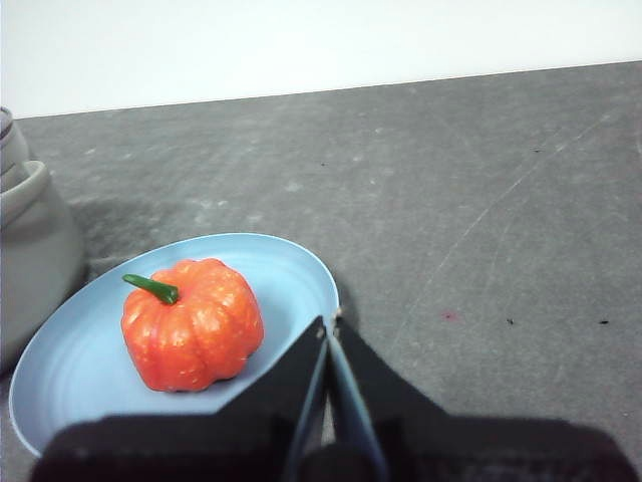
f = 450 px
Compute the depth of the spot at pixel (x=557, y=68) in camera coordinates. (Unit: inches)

26.4 inches

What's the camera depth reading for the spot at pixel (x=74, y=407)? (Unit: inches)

10.6 inches

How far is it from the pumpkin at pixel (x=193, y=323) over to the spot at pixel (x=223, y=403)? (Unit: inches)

2.0 inches

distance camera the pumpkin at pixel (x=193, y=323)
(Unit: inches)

9.6 inches

